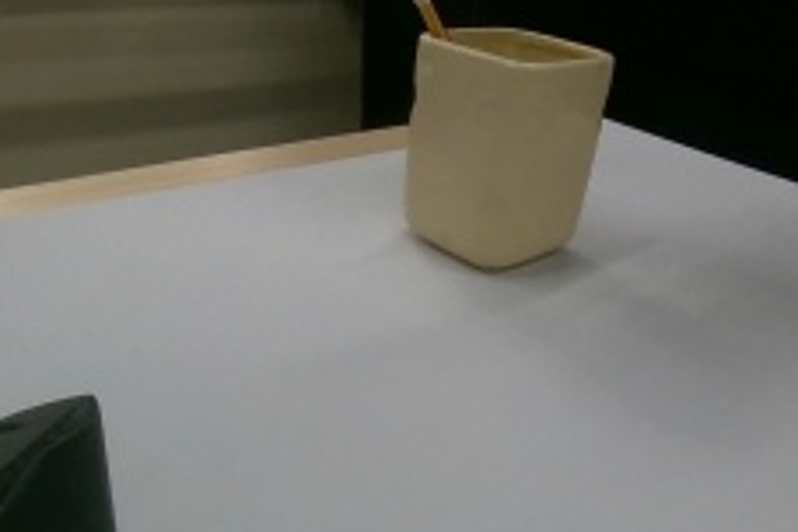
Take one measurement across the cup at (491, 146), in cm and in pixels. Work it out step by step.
True span ≈ 9.7 cm
Edge pixels: (411, 138), (592, 158)
Apparent span = √((592 - 411)² + (158 - 138)²) = 182 px
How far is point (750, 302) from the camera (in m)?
0.414
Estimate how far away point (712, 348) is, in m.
0.368
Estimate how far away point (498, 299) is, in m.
0.392
